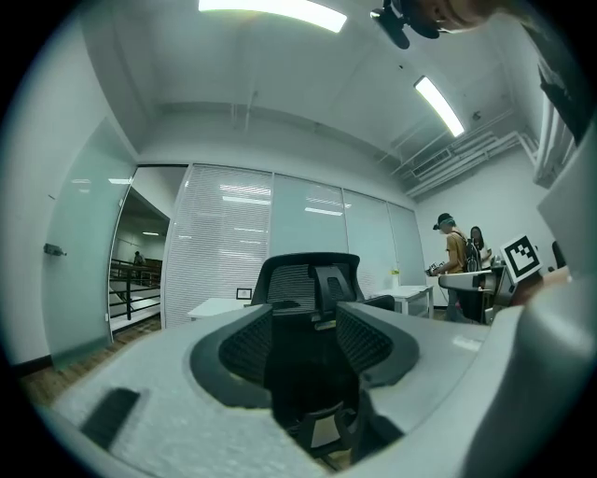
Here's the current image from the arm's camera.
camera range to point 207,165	1.5 m
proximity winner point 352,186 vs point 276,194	Point 276,194
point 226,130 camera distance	1.7 m
